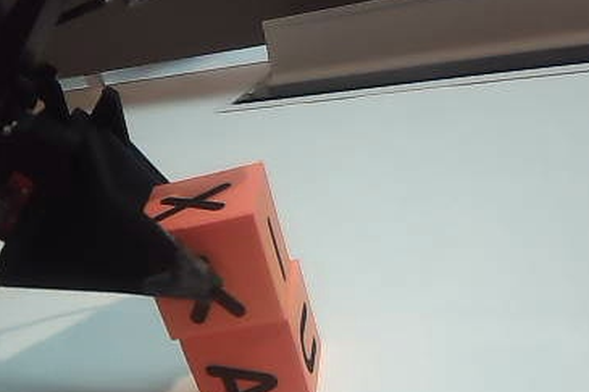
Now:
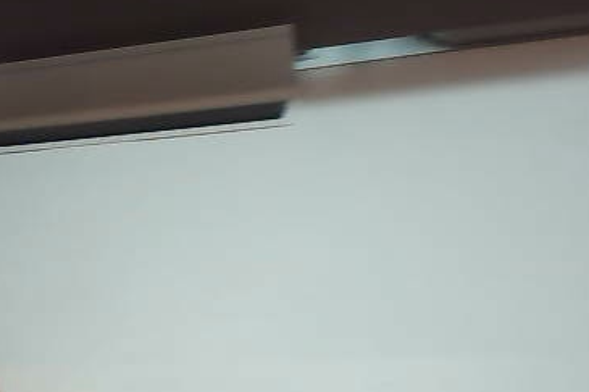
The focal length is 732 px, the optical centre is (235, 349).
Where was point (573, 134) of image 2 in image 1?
out of view
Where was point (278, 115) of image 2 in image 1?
out of view
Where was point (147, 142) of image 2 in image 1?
[469, 87]
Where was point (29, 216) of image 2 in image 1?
[344, 164]
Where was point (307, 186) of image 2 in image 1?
out of view
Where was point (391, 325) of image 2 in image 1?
out of view
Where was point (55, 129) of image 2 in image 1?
[367, 76]
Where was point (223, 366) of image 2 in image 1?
[568, 332]
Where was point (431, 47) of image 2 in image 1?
out of view
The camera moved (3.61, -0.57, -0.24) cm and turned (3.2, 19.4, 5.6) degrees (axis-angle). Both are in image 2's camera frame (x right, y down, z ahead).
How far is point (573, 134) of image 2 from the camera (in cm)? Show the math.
In image 1: out of view, so can't triangulate
Depth by eye ≈ 50.7 cm
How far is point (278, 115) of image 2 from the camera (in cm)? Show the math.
In image 1: out of view, so can't triangulate
Depth by eye ≈ 65.1 cm
